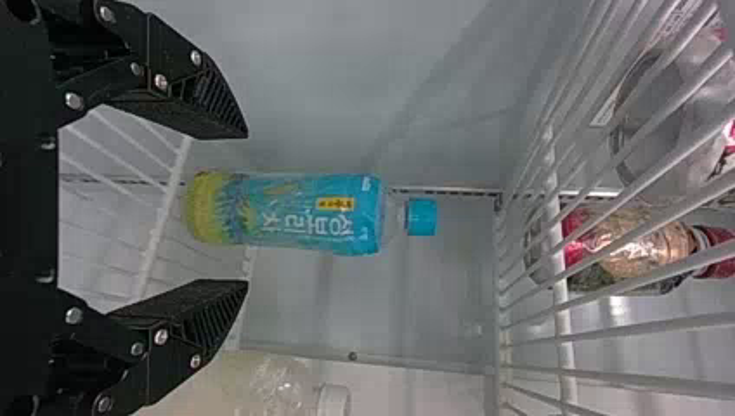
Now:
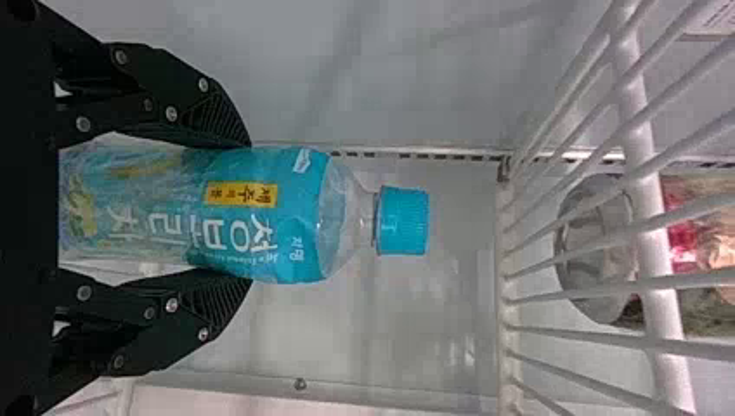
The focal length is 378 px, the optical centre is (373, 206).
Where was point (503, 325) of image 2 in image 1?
[498, 309]
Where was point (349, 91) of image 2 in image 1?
[396, 151]
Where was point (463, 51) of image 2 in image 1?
[466, 132]
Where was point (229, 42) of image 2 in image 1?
[330, 126]
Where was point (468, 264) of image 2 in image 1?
[475, 270]
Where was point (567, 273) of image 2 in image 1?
[527, 259]
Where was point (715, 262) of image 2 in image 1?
[595, 247]
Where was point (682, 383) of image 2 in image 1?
[563, 296]
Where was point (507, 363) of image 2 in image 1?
[500, 334]
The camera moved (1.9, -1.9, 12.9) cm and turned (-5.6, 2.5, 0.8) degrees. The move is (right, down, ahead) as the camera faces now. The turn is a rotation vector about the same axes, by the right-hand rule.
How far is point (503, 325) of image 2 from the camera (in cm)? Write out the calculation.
Match in image 1: (498, 309)
Lens distortion: small
Corrected for the turn = (498, 309) rotated by (5.6, -2.5, -0.8) degrees = (479, 268)
Shift in y = 268 - 325 = -57 px
Pixels from centre = 268 - 206 = 62 px
Depth = (focal length * move down - pixels from centre * move ahead) / shift = (378 * (-1.9) - 62 * 12.9) / (-57) = (-718.2 - 799.8) / (-57) = -1518 / (-57) = 26.6 cm
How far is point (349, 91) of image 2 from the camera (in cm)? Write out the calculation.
Match in image 1: (396, 151)
Lens distortion: small
Corrected for the turn = (396, 151) rotated by (5.6, -2.5, -0.8) degrees = (379, 113)
Shift in x = 379 - 349 = 30 px
Pixels from centre = 379 - 373 = 6 px
Depth = (focal length * move right - pixels from centre * move ahead) / shift = (378 * 1.9 - 6 * 12.9) / 30 = (718.2 - 77.4) / 30 = 640.8 / 30 = 21.4 cm
